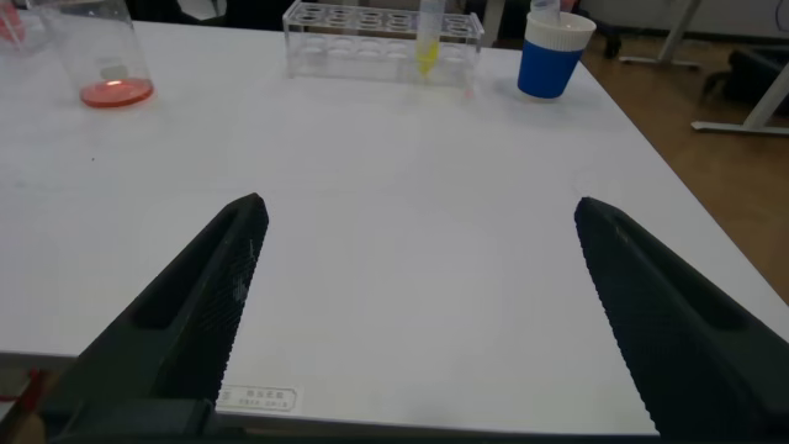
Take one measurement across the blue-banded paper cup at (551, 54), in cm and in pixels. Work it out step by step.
Physical size ≈ 6.5 cm
Endpoints: (522, 50), (578, 59)
Size in the image = √((578 − 522)² + (59 − 50)²) = 57 px
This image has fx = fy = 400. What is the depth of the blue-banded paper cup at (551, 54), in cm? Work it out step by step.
Distance = focal length × physical size / size in the image = 400 × 6.5 / 57 = 45.6 cm
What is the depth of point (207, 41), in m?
0.58
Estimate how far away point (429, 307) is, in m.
0.27
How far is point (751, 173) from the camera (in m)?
1.77
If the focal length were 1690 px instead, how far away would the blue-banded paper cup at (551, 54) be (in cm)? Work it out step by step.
Distance = focal length × physical size / size in the image = 1690 × 6.5 / 57 = 192.7 cm
